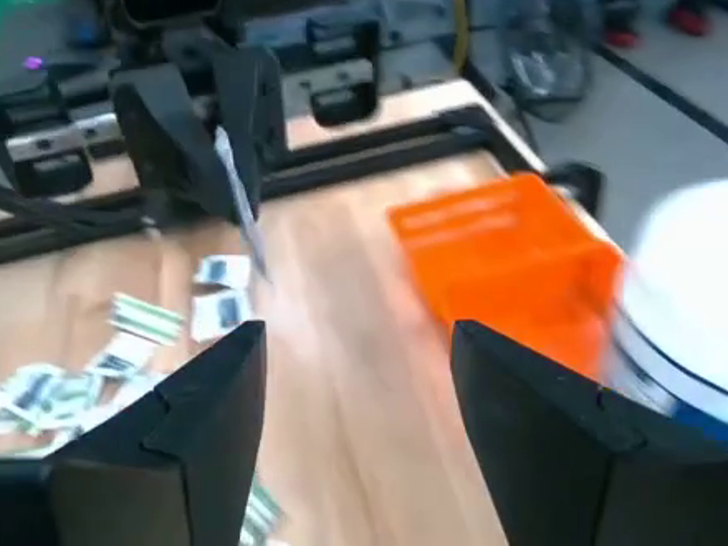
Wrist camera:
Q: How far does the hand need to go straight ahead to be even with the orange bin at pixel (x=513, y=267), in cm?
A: 30.8
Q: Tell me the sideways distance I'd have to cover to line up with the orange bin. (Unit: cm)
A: 15.1 right
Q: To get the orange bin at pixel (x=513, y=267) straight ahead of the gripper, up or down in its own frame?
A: down
